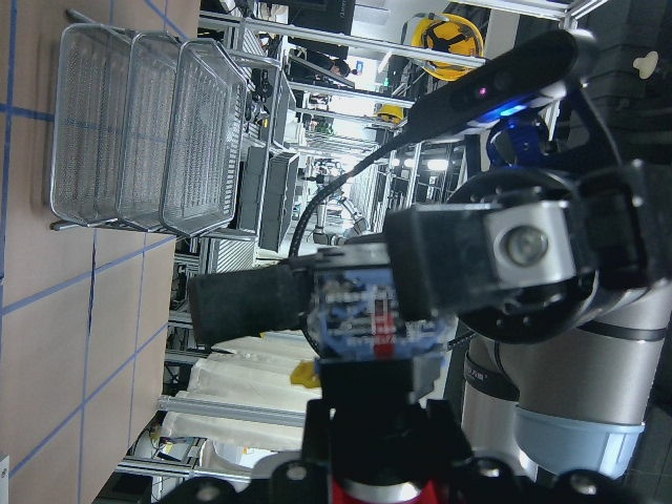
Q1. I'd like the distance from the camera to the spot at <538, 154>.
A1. About 20.9 centimeters from the camera.

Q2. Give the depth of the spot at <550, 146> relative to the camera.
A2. About 21.1 centimeters from the camera.

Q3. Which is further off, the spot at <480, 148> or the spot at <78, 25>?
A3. The more distant is the spot at <78, 25>.

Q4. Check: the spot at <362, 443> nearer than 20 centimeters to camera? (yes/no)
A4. Yes

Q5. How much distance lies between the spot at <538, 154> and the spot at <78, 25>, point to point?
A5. It's about 63.3 centimeters.

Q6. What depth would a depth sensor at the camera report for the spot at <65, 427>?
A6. The spot at <65, 427> sits about 80.3 centimeters away.

